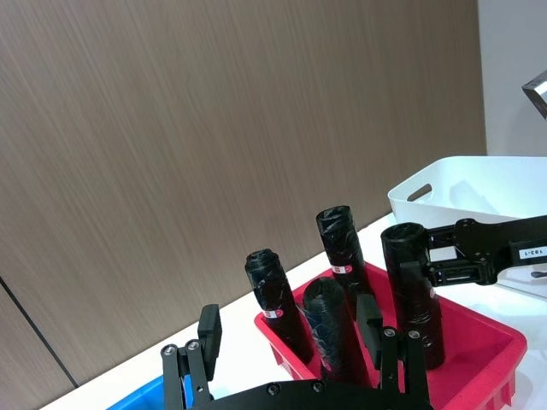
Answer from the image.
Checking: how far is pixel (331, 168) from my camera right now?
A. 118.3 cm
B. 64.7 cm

B

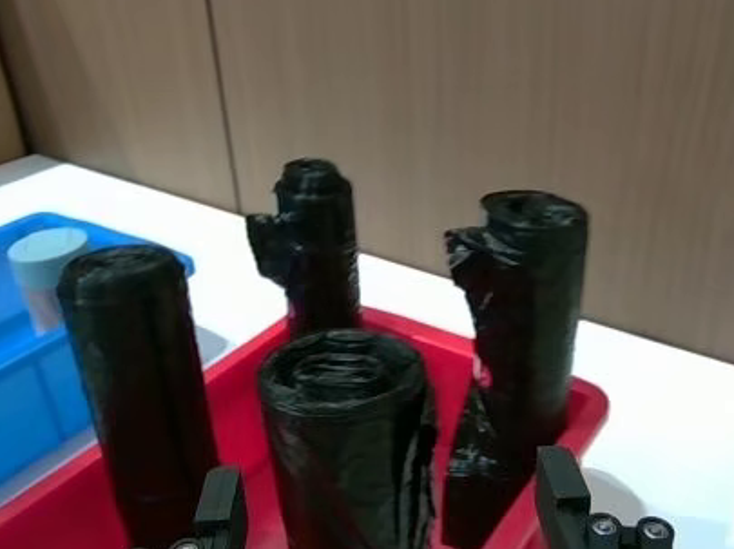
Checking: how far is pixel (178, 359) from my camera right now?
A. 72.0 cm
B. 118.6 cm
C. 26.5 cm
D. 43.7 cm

C

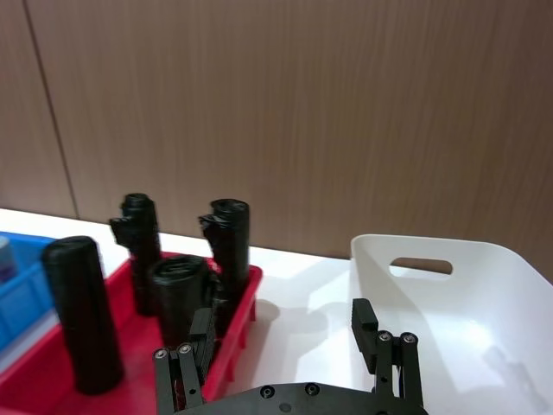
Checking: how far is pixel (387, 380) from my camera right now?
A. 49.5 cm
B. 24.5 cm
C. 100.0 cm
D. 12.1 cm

D

